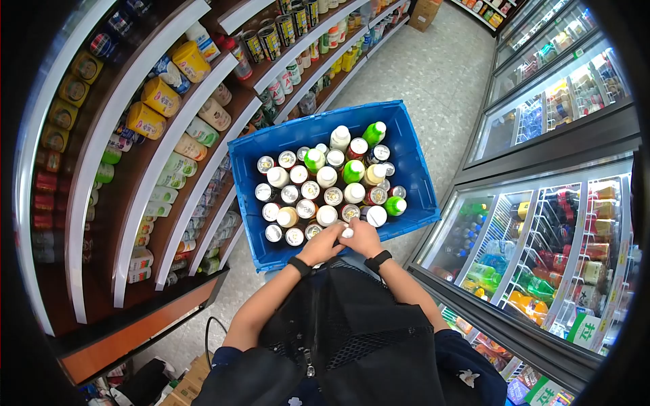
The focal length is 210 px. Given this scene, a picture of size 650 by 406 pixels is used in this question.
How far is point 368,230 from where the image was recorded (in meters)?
0.510

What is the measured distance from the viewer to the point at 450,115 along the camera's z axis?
1.373 metres

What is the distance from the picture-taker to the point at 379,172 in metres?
0.604

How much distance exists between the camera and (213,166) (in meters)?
0.627

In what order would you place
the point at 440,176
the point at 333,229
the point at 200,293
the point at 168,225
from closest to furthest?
the point at 333,229
the point at 168,225
the point at 200,293
the point at 440,176

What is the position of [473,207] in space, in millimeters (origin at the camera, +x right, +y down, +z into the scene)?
(845, 55, 1011)

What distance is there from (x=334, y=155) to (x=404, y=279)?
0.432 meters

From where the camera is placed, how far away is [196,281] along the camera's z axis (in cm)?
89.9

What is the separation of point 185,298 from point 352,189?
41.07 inches

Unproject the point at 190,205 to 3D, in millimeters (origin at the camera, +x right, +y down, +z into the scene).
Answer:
(-483, 24, 610)

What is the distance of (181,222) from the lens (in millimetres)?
601

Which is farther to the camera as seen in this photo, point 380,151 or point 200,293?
point 200,293

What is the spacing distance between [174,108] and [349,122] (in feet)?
1.805

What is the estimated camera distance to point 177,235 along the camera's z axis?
0.599 metres

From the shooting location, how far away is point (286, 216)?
578mm

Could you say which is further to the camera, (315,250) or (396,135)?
(396,135)

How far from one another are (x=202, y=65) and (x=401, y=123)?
62.8 cm

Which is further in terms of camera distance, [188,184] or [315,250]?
[188,184]

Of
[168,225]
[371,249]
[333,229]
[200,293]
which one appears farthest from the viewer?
[200,293]

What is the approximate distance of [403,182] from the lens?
0.760 m

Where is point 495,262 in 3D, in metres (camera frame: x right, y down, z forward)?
(0.745, 0.287, 0.680)

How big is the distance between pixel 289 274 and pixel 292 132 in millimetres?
506

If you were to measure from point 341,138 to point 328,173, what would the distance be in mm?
121
